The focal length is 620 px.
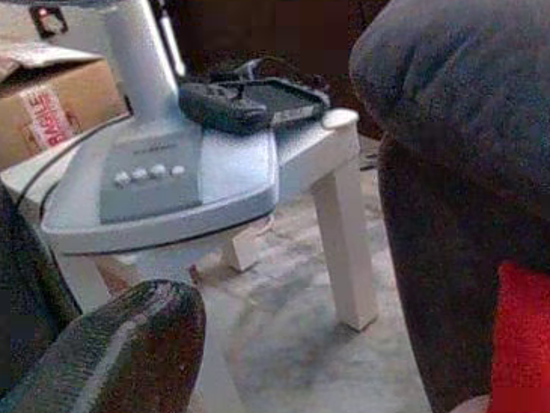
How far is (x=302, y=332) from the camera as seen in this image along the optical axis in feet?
3.187

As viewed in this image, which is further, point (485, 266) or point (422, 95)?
point (485, 266)

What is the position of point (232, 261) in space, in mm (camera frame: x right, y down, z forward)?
(-78, 104, 1153)

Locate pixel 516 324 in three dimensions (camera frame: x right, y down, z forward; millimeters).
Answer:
(148, 72, 356)

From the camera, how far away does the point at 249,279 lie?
111.3 centimetres

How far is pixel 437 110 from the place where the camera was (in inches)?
14.33

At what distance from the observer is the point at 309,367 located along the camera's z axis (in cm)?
90.8

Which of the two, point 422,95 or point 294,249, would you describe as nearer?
point 422,95

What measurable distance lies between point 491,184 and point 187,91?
42.9cm

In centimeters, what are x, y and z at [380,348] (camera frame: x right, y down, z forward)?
(16.1, 21.8, 90.8)

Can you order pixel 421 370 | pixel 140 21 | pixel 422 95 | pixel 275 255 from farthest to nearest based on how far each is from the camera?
pixel 275 255
pixel 140 21
pixel 421 370
pixel 422 95

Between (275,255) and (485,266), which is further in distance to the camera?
(275,255)

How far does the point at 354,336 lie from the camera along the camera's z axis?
94.0 centimetres

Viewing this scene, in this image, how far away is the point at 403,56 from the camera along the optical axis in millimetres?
376

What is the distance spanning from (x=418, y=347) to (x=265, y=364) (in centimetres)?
41.6

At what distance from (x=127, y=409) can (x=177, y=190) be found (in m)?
0.560

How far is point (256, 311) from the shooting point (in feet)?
3.395

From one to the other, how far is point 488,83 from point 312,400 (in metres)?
0.629

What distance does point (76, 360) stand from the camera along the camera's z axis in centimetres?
7.1

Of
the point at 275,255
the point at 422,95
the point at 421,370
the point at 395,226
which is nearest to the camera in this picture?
the point at 422,95

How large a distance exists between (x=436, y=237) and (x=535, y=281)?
0.094 meters

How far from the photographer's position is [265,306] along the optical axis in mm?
1041

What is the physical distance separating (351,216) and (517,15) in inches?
21.01
